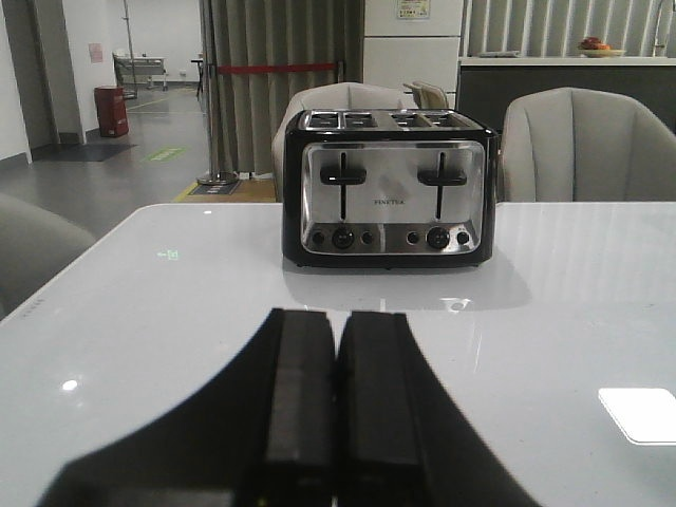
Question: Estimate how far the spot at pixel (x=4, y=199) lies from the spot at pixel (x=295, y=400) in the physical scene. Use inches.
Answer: 29.5 in

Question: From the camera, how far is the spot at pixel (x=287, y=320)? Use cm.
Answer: 10.9 cm

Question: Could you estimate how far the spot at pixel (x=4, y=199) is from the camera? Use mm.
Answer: 690 mm

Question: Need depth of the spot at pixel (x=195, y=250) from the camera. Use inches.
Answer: 28.4 in

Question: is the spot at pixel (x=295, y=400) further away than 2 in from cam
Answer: yes

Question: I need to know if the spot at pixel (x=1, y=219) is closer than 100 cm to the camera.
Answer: yes

